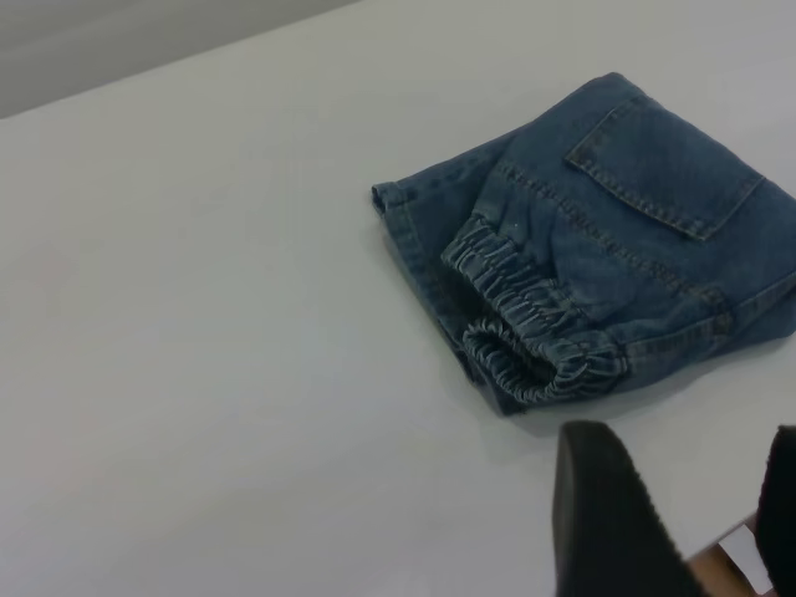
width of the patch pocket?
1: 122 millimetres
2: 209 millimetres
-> 1
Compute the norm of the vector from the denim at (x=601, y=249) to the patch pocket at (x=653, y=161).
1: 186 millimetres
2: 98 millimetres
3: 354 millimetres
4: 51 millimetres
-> 2
